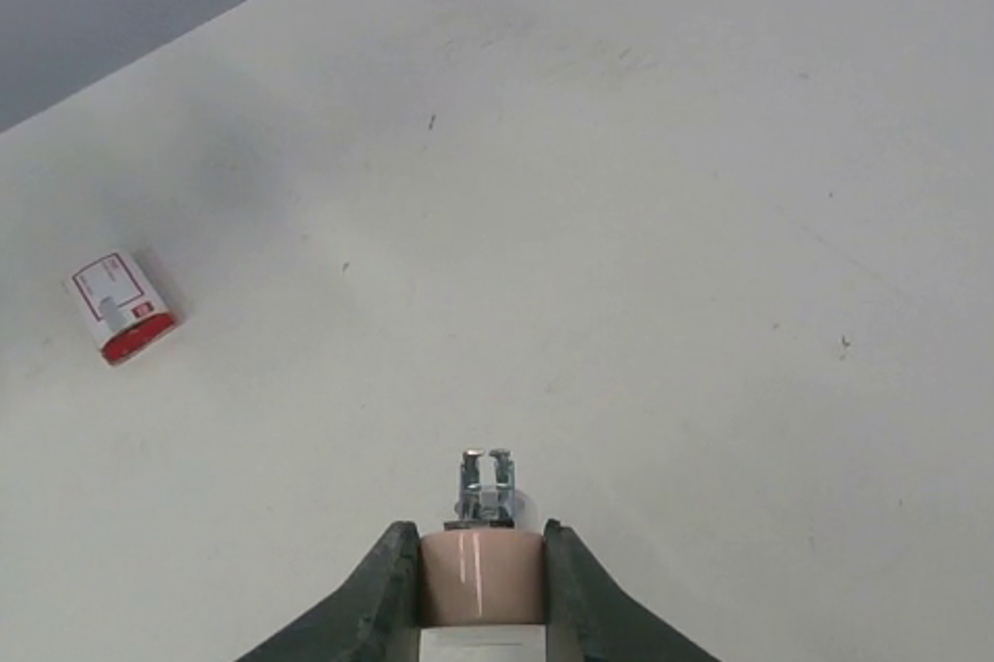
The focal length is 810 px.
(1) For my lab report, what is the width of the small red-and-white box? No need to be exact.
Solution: About 4 centimeters, judging by the image.
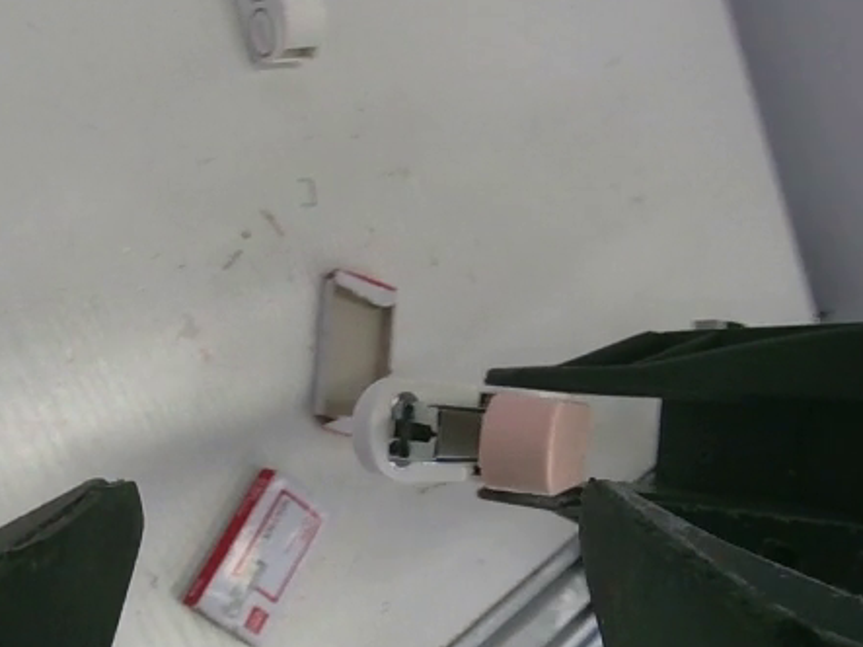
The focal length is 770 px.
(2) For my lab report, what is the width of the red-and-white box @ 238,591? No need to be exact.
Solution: About 4 centimeters, judging by the image.
